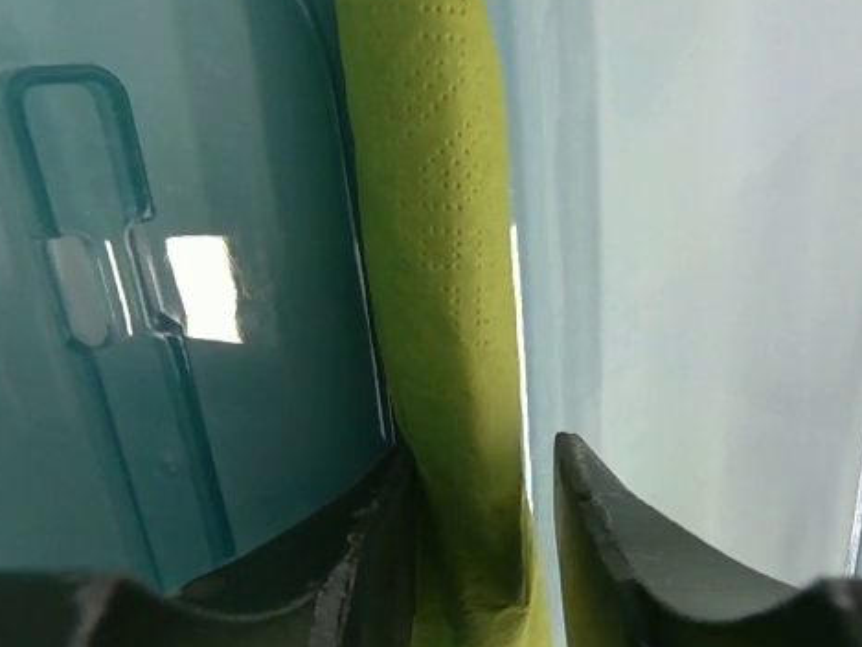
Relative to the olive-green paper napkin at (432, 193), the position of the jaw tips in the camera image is lower.
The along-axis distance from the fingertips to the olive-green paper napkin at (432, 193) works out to 0.2 inches.
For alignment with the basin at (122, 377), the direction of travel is left.
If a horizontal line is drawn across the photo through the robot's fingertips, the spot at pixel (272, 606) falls below it.
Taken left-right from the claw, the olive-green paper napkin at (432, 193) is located 0.3 inches to the left.
